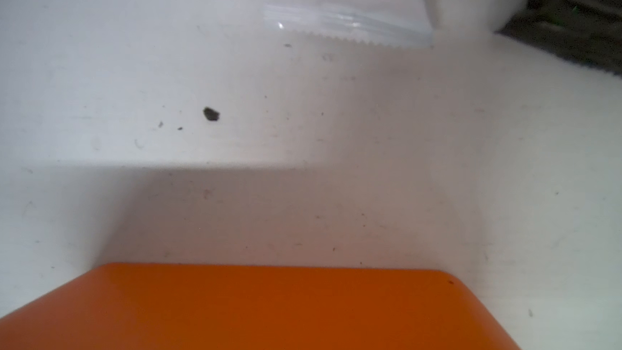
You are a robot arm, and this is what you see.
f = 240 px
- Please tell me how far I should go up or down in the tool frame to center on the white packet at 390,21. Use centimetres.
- 10.5cm up
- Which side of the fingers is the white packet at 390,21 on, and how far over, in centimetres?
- 1.9cm to the right
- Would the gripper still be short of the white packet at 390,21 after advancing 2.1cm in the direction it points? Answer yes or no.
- yes
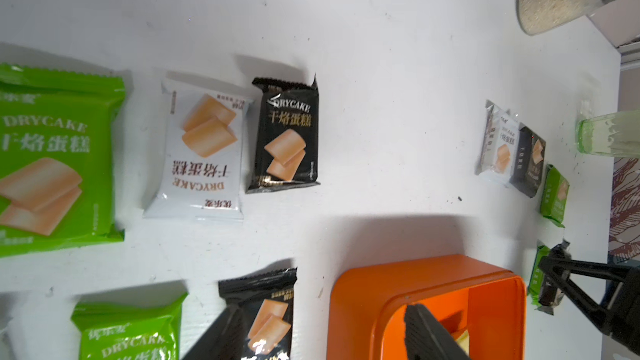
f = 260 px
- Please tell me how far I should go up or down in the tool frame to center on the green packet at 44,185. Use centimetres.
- 2.8cm up
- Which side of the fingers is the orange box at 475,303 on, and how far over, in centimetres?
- 16.6cm to the right
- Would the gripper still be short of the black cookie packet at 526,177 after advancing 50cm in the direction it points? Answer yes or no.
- no
